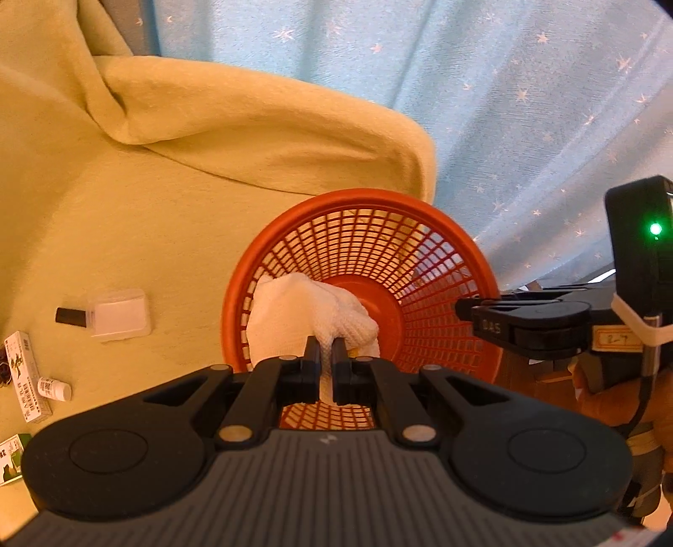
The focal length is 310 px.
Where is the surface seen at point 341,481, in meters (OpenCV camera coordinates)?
(0.003, 0.038, 0.047)

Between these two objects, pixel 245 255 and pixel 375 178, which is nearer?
pixel 245 255

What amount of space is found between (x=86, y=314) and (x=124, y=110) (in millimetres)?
335

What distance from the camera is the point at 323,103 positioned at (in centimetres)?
33.6

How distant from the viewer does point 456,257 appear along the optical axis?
232 mm

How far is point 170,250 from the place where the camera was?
0.386m

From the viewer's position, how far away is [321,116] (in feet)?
1.121

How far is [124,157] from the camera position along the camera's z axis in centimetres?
43.3

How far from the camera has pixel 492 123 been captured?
0.438 meters

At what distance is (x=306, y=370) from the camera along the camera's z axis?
0.331 feet

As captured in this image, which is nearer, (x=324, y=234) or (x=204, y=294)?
(x=324, y=234)

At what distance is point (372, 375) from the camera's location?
0.306 ft

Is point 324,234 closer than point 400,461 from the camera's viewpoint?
No

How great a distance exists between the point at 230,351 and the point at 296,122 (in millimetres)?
286

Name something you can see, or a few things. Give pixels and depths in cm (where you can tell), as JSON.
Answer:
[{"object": "yellow blanket", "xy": [126, 219], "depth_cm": 38.8}, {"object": "red mesh basket", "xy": [425, 269]}, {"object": "white paper towel", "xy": [303, 312]}]

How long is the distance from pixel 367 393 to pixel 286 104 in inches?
13.52

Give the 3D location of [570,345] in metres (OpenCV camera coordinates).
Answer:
(0.111, 0.034, 0.107)

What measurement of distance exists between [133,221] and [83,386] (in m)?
0.243
